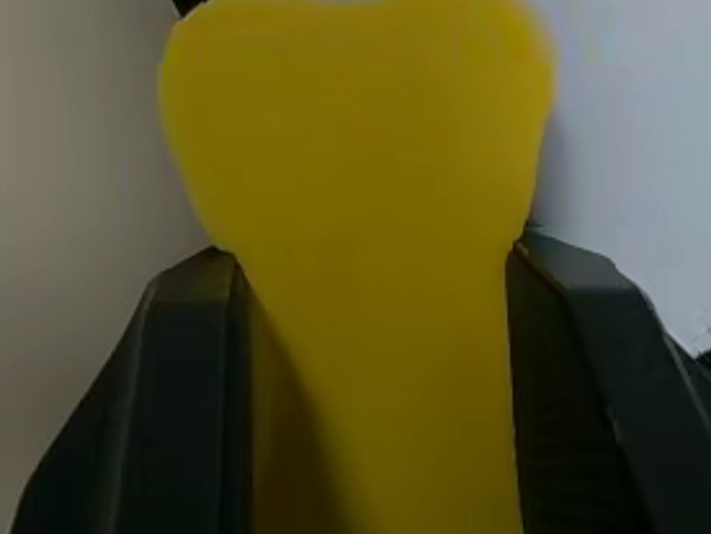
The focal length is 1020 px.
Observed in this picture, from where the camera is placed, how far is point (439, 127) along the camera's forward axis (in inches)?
3.51

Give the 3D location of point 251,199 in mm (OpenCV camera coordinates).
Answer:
(-9, -6, 90)

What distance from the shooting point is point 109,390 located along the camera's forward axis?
0.07 metres

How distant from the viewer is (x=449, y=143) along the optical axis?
0.09 m

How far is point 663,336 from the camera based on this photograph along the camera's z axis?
75 mm

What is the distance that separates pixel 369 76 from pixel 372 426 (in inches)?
1.20

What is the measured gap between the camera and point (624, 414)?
0.07 metres

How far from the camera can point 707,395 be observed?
0.234ft

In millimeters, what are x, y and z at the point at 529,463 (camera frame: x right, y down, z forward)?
(14, 16, 86)

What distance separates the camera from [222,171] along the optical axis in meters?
0.09

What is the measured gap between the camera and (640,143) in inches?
4.32

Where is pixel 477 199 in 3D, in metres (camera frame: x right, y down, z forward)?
(0.011, -0.006, 0.090)

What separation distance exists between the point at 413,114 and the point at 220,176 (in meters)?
0.02

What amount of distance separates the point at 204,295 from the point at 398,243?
0.02 metres

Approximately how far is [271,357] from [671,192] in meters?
0.05

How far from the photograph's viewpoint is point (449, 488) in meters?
0.09

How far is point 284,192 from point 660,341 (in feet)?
0.11
